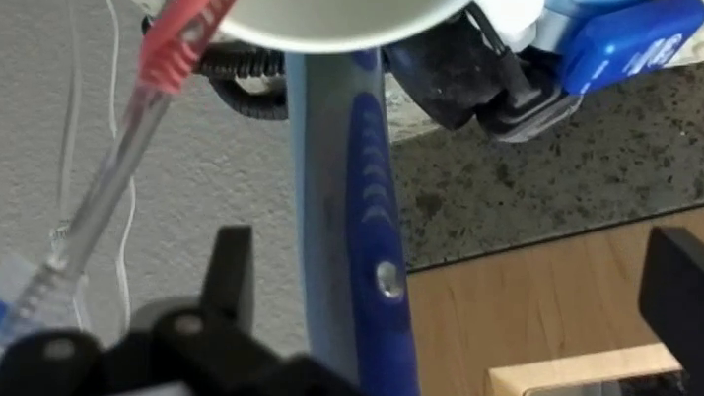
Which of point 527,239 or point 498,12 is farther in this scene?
point 527,239

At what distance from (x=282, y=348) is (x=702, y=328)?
32.1 cm

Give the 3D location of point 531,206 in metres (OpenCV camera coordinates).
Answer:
(0.092, 0.004, 0.379)

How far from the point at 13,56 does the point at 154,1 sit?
1.487ft

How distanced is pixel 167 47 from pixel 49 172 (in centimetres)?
48.4

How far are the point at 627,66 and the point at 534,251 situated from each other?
108mm

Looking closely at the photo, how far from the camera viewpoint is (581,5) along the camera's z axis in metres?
0.290

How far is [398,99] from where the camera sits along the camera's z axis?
37.9cm

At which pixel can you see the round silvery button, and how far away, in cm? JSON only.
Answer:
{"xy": [390, 280], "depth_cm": 17.5}

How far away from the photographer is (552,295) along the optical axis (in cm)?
36.0

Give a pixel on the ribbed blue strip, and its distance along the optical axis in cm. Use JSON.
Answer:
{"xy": [375, 177], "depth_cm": 18.6}

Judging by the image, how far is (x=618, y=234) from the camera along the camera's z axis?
0.356 metres

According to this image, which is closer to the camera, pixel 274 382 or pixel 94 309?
pixel 274 382

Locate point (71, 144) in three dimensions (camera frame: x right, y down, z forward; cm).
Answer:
(-19.7, -3.8, 49.6)

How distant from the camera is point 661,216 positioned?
13.88 inches

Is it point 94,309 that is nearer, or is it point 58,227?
point 94,309

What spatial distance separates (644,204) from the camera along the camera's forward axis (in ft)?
1.164

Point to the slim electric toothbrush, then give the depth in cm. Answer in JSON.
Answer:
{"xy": [356, 233], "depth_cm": 17.7}

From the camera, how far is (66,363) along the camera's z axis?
0.335ft

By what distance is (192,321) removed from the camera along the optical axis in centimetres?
11.4
